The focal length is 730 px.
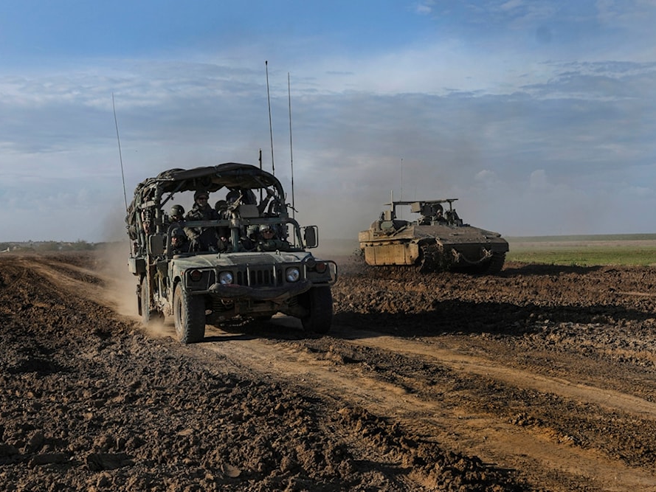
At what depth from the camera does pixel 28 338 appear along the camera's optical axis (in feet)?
34.9

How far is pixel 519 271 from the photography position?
23.6 meters

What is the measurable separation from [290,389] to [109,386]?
177 cm

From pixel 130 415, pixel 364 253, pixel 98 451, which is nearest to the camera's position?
pixel 98 451

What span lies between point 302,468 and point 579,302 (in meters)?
11.0

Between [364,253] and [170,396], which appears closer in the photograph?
[170,396]

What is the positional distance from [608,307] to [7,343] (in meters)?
10.0

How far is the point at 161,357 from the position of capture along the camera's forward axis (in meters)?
8.73

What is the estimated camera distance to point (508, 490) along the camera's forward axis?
4.21 m

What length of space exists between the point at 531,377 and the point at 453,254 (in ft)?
45.2

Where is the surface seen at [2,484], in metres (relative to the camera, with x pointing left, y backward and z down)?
(1.90, -4.32, 1.40)

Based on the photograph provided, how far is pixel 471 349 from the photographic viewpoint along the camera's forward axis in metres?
9.09

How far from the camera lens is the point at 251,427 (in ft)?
17.9

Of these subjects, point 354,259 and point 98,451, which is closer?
point 98,451

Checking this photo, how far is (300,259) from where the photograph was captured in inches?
388

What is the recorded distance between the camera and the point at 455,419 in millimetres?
5742

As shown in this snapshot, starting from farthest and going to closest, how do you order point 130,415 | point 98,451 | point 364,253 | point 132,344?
1. point 364,253
2. point 132,344
3. point 130,415
4. point 98,451

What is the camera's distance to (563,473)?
14.9 ft

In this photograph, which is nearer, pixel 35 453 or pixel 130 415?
pixel 35 453

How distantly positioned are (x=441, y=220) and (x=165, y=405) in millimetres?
18664

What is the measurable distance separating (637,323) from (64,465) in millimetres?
8930

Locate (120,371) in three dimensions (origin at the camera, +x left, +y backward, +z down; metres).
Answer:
(2.23, -7.93, 1.35)

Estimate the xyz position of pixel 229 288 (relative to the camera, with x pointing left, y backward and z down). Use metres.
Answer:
(1.24, -9.33, 0.54)
